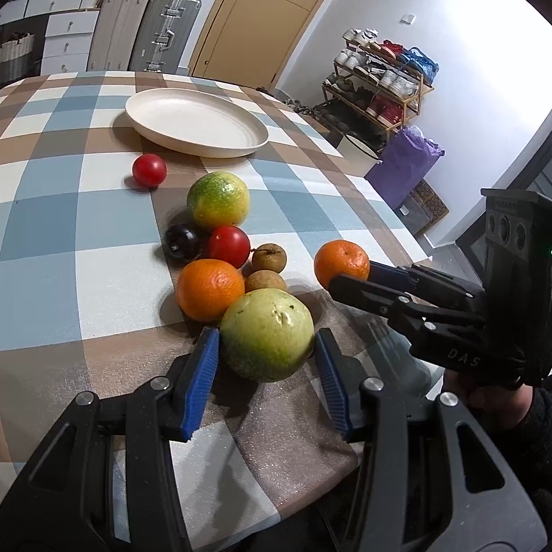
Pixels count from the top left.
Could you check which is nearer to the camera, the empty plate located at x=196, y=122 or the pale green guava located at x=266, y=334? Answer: the pale green guava
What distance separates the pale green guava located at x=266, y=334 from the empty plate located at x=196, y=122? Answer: around 32.2 cm
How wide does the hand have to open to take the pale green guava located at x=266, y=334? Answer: around 4.3 cm
